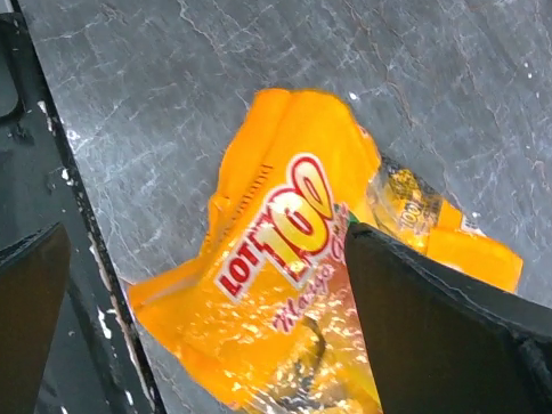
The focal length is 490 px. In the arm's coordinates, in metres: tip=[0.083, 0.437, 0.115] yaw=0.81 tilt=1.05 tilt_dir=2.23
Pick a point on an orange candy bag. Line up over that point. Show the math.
Orange candy bag: at (248, 313)
Going straight down, the gripper lands at: (156, 239)
Offset right in the picture: about 0.026 m
Offset up in the picture: about -0.029 m
Picture right, in the arm's axes = (cos(yaw), sin(yaw)) = (cos(0.81), sin(0.81)) = (0.689, 0.724)
Picture up, in the arm's axes = (-sin(yaw), cos(yaw)) = (-0.724, 0.689)
Move = offset right * picture right + offset up * picture up = 0.026 * (0.689, 0.724) + (-0.029) * (-0.724, 0.689) = (0.039, -0.001) m
Target = tip + move = (0.083, 0.437) + (0.039, -0.001) = (0.122, 0.436) m
Length of the move = sqrt(0.039^2 + (-0.001)^2) = 0.039 m
Already lined up (within 0.02 m)? 0.039 >= 0.02, so no
